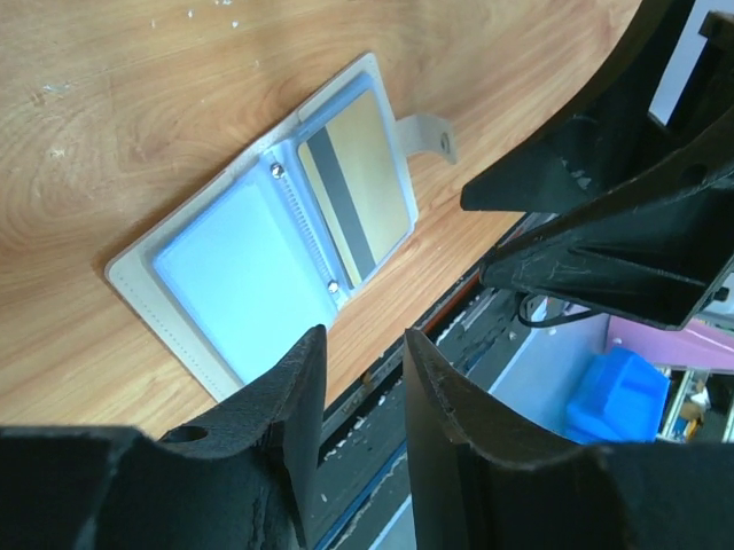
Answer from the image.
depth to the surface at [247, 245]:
8.1 in
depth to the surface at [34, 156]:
5.7 in
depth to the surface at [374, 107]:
9.6 in
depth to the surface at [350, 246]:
10.0 in
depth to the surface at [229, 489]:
1.8 in
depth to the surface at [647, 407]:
31.9 in
